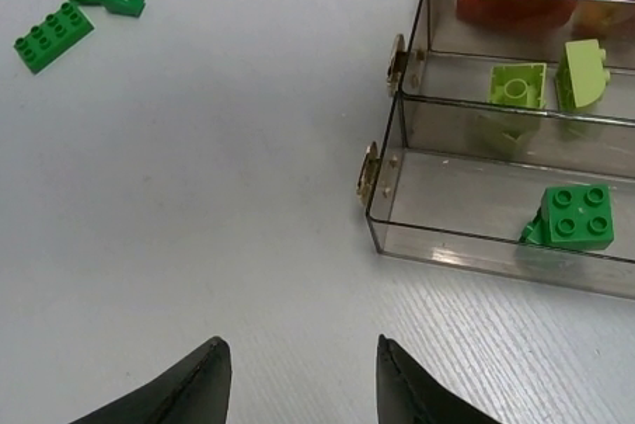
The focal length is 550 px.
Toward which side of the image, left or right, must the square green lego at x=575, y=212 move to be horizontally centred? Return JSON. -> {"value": "left"}
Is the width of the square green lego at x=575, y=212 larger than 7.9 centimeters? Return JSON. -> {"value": false}
